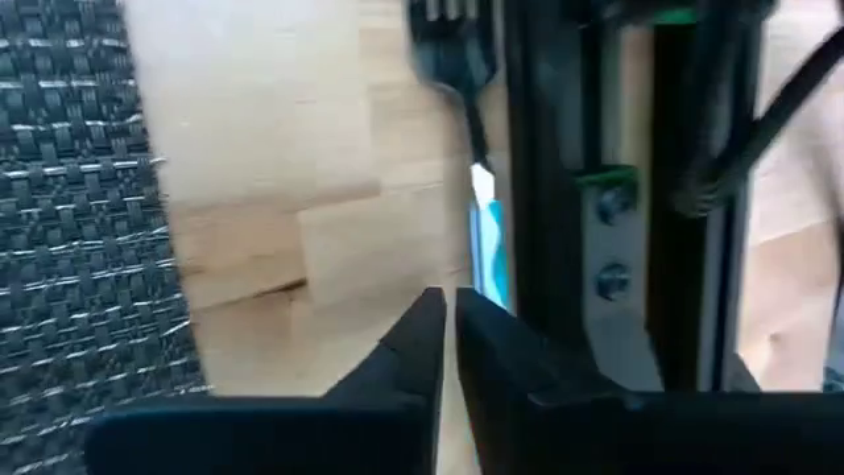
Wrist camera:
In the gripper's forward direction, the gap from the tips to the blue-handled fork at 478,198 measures 16 millimeters.
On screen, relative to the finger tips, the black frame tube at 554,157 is higher.
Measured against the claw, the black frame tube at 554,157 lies right.
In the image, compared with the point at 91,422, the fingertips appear higher.
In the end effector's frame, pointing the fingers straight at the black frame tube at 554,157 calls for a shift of 21 millimeters right and 38 millimeters up.
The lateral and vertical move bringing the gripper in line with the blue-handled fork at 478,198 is 5 millimeters right and 25 millimeters up.
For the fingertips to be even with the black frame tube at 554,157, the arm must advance 5 millimeters.
